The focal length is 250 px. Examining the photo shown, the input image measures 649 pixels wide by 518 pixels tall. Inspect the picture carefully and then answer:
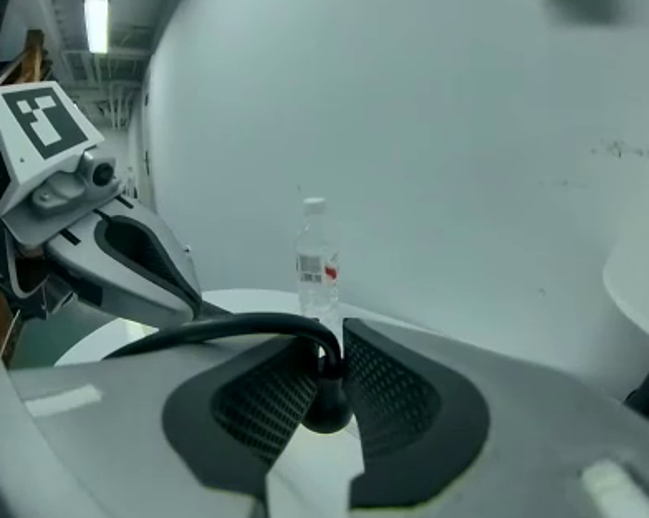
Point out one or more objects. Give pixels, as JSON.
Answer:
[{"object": "cord", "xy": [222, 330]}]

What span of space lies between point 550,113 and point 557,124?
0.051 feet

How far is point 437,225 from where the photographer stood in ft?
1.145

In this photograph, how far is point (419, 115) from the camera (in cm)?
30.7

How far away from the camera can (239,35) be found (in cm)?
57.3

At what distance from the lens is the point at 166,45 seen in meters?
1.309

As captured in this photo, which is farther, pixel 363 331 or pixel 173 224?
pixel 173 224

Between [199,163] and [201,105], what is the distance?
0.882 ft

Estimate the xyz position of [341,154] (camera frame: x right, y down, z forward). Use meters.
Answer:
(0.032, -0.192, 0.436)

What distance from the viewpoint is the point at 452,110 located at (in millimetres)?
271

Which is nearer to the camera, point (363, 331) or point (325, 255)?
point (363, 331)

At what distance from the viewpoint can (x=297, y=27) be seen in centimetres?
40.5

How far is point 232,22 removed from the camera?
582mm

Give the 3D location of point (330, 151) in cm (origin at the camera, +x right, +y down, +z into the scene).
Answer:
(1.0, -20.7, 45.4)

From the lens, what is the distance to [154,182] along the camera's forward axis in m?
2.369

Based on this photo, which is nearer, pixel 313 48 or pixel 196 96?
pixel 313 48

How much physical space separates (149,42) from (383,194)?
11.604ft
